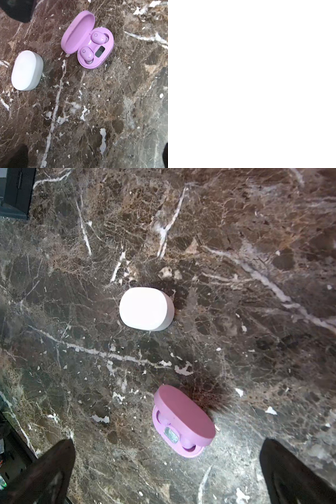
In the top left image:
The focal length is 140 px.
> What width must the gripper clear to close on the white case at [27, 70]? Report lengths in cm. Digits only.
4.5
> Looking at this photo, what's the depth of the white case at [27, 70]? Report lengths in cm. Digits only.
21.1
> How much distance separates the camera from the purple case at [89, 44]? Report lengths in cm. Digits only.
19.7
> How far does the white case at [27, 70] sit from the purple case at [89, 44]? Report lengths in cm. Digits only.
10.1
